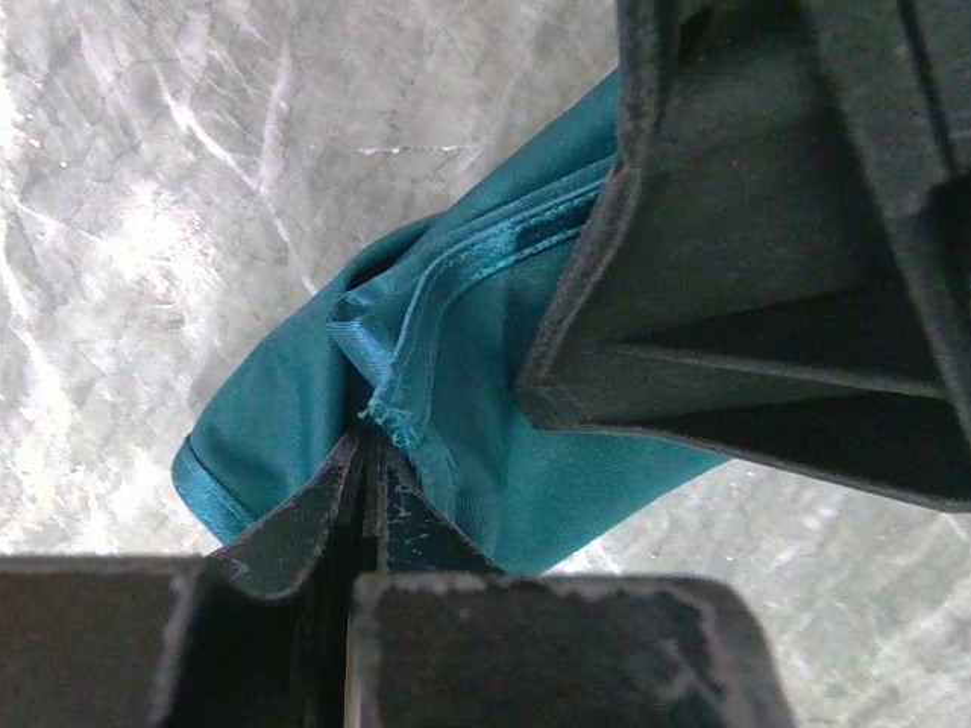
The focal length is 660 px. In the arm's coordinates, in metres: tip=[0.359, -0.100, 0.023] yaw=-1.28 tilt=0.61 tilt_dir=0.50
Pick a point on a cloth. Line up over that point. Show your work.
Cloth: at (401, 349)
Going straight down, the gripper lands at: (380, 423)
Gap right in the image ≈ 0.009 m
Gap up in the image ≈ 0.027 m
Image right, in the arm's axes = (cos(yaw), sin(yaw)) = (cos(-1.28), sin(-1.28)) = (0.287, -0.958)
Image up, in the arm's axes = (-sin(yaw), cos(yaw)) = (0.958, 0.287)
Move = gap right × image right + gap up × image up = 0.009 × (0.287, -0.958) + 0.027 × (0.958, 0.287) = (0.028, -0.001) m
New position = tip + move = (0.359, -0.100) + (0.028, -0.001) = (0.387, -0.101) m
Length of the move = √(0.028² + (-0.001)²) = 0.028 m
Lined up before the move (within 0.02 m)? 0.028 ≥ 0.02, so no
